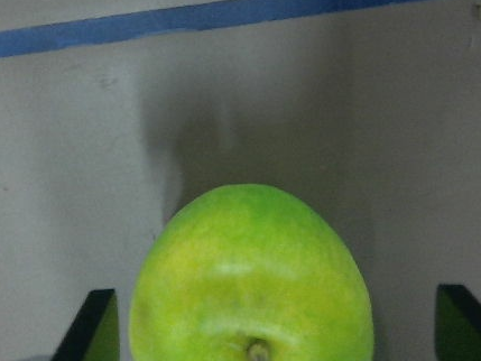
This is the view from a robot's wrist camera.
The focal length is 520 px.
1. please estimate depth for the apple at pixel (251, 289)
14.0 centimeters
